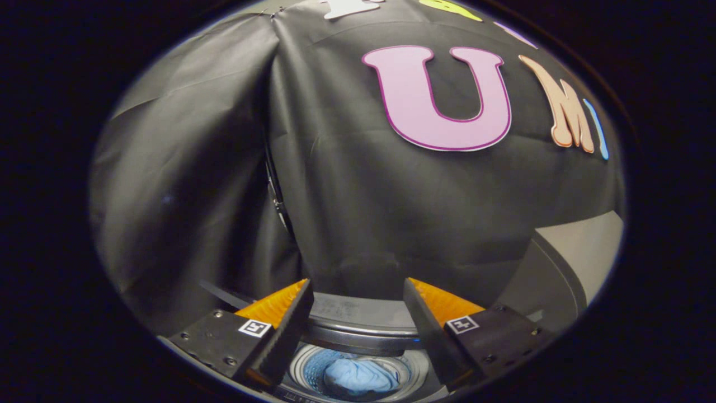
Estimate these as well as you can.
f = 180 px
- The spot at pixel (357, 234) — depth? Reply in plain English.
- The z-distance from the camera to the spot at pixel (357, 234) is 33.9 cm.
- When you look at this photo, can you tell me which of the two, the spot at pixel (462, 172) or the spot at pixel (368, 178), is positioned farther away from the camera that took it? Reply in plain English.
- Comparing how far the spot at pixel (462, 172) and the spot at pixel (368, 178) are from the camera, the farther is the spot at pixel (368, 178).
- What's the camera depth reading for the spot at pixel (285, 102)? Reply in plain English.
- Seen from the camera, the spot at pixel (285, 102) lies at a depth of 26.6 cm.
- How far from the camera would you say the spot at pixel (329, 248) is? Reply in plain English.
- Looking through the camera, the spot at pixel (329, 248) is about 37.1 cm away.
- Give me the range from the camera to the spot at pixel (404, 270). Reply in plain English.
- Seen from the camera, the spot at pixel (404, 270) lies at a depth of 33.9 cm.
- Any idea how far the spot at pixel (285, 102) is from the spot at pixel (368, 178)? Reply in plain English.
- From the spot at pixel (285, 102) to the spot at pixel (368, 178) it is 23.3 cm.
- What's the depth of the spot at pixel (403, 170) in this frame? Reply in plain English.
- The distance from the camera to the spot at pixel (403, 170) is 26.6 cm.
